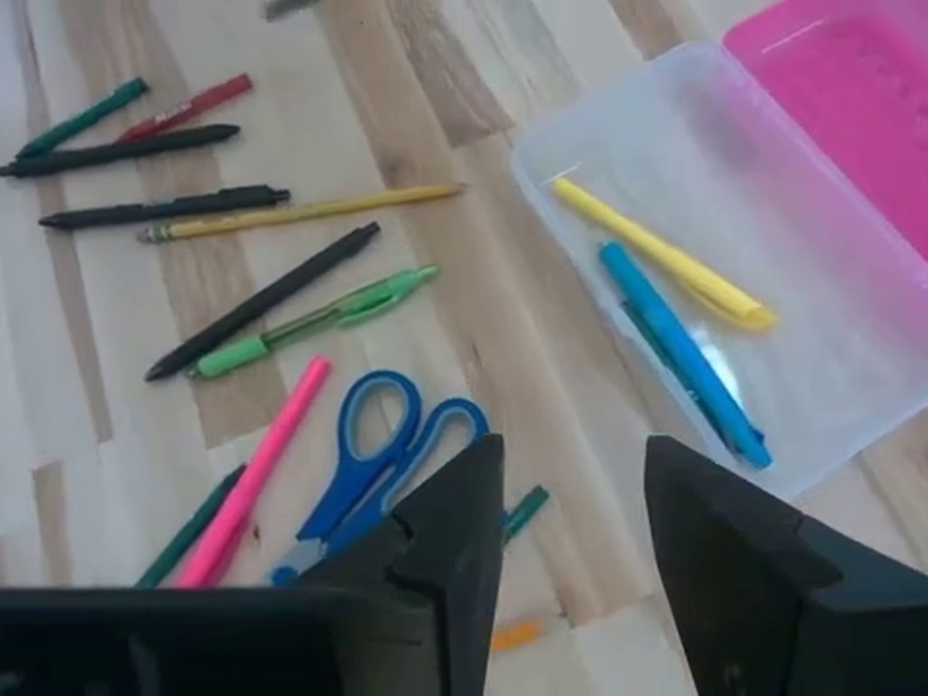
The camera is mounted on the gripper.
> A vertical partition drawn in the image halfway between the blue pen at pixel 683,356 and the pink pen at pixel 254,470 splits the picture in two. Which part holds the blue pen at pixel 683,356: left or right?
right
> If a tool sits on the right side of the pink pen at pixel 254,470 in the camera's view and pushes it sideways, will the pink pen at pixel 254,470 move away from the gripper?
yes
